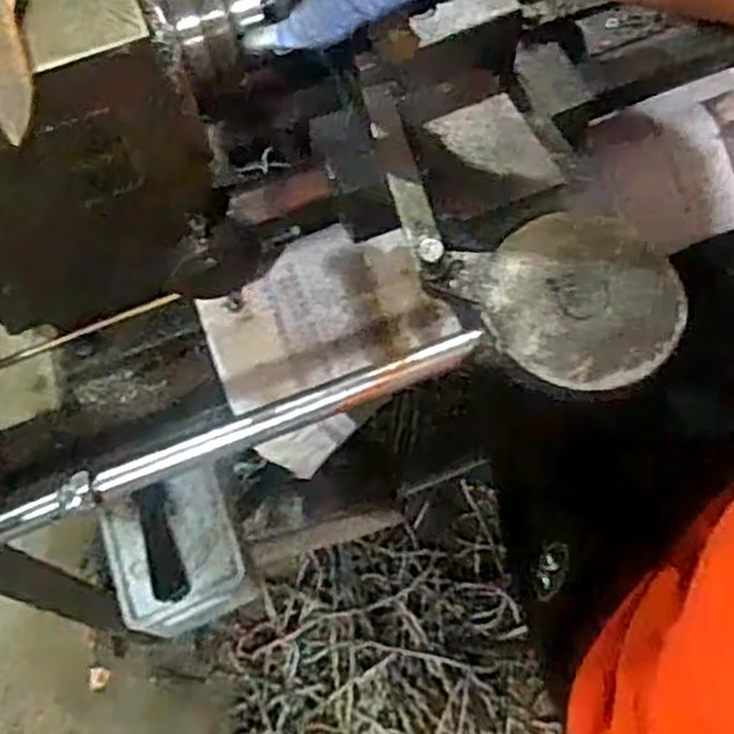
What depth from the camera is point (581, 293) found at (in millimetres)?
429

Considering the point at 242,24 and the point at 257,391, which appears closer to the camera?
the point at 242,24

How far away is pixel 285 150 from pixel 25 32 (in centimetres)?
19.2

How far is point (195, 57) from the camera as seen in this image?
0.423 metres

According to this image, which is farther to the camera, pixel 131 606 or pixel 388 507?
pixel 388 507

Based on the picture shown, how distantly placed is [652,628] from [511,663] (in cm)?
73.3

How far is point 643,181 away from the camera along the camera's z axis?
2.043 feet

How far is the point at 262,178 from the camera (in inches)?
19.85

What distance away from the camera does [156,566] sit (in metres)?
0.577

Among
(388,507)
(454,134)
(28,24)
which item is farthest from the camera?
(388,507)

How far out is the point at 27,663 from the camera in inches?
48.25

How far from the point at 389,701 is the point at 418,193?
0.854m

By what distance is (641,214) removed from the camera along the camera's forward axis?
0.634 meters

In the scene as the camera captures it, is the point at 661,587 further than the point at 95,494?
Yes

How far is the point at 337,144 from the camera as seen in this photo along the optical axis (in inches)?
19.90

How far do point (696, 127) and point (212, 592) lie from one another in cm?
50.5

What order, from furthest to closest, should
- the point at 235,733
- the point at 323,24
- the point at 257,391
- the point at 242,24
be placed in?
the point at 235,733 → the point at 257,391 → the point at 242,24 → the point at 323,24

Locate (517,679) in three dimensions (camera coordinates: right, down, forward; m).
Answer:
(0.197, 0.389, 1.190)

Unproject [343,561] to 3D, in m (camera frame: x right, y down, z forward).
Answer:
(-0.035, 0.257, 1.240)

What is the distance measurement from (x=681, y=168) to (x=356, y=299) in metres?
0.278

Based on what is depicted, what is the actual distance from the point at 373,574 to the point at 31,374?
0.730m

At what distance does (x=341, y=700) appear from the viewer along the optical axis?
3.766 ft

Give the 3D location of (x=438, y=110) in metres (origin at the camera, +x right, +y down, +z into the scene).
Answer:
(0.045, -0.165, 0.487)
